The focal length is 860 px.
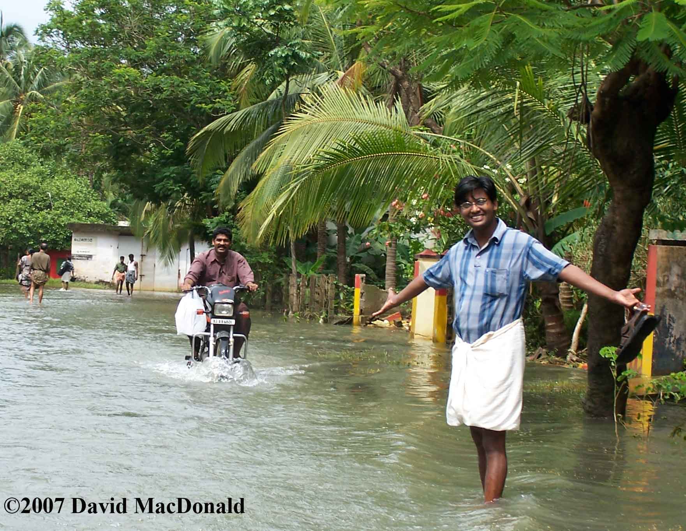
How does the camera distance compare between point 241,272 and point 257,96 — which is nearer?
point 241,272

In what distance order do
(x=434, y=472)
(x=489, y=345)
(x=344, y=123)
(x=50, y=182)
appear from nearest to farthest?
(x=489, y=345), (x=434, y=472), (x=344, y=123), (x=50, y=182)

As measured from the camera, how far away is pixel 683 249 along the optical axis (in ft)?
30.3

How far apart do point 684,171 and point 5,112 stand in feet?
127

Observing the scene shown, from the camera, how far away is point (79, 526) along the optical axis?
3.86m

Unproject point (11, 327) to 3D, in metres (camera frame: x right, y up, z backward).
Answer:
(-5.48, -1.03, -14.16)

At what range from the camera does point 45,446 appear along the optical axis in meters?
5.42

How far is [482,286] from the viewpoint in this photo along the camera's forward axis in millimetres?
4250

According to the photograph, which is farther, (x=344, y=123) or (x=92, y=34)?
(x=92, y=34)

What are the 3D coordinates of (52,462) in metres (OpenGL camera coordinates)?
(-1.69, -1.15, -4.99)

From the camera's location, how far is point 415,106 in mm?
18062

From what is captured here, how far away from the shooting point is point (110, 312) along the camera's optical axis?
64.5ft

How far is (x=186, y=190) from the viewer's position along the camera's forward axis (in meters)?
26.1

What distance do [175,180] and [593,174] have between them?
61.2 ft

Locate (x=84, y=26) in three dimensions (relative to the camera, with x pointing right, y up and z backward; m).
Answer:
(-7.50, 6.95, -24.94)

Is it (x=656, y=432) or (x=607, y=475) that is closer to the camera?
(x=607, y=475)

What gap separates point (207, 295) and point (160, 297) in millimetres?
22594

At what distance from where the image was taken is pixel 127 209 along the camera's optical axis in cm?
4856

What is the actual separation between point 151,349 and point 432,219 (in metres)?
4.63

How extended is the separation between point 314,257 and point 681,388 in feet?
69.7

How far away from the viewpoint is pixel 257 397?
7797 mm

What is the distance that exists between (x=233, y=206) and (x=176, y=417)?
1807 cm

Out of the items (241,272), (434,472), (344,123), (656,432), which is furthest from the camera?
(344,123)
